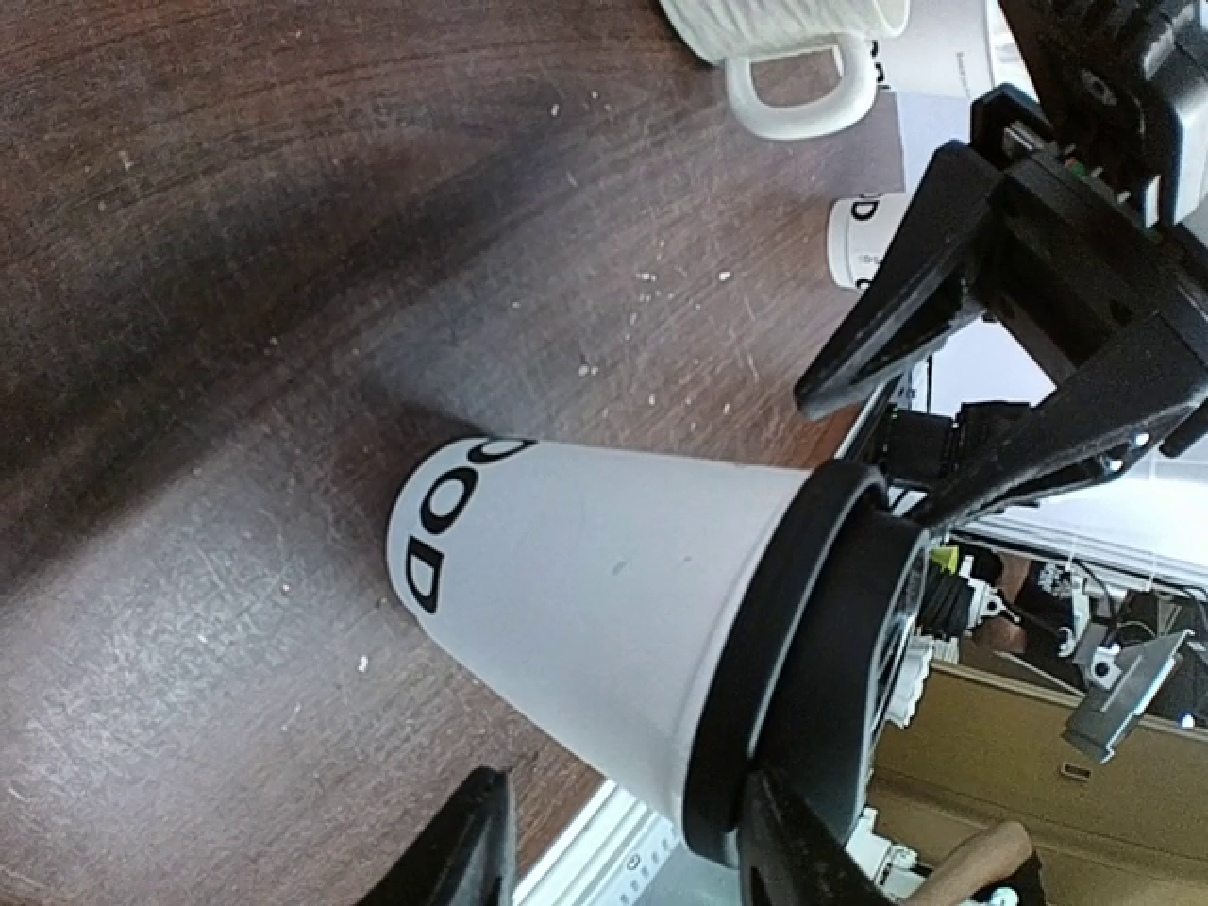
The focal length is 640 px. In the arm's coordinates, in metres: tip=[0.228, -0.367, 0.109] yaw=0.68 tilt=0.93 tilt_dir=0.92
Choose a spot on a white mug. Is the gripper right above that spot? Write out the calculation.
White mug: pixel (737, 36)
Going straight down, the gripper lands at: (324, 612)
Error right in the picture ~ 0.159 m
Error up in the picture ~ 0.193 m
Picture right, in the arm's axes = (cos(yaw), sin(yaw)) = (cos(0.68), sin(0.68)) = (0.778, 0.629)
Picture up, in the arm's axes = (-sin(yaw), cos(yaw)) = (-0.629, 0.778)
Move = error right * picture right + error up * picture up = 0.159 * (0.778, 0.629) + 0.193 * (-0.629, 0.778) = (0.002, 0.250) m
Goal = tip + move = (0.228, -0.367) + (0.002, 0.250) = (0.230, -0.117) m
Length of the move = sqrt(0.002**2 + 0.250**2) = 0.250 m
Lined up (within 0.02 m)? 0.250 >= 0.02, so no
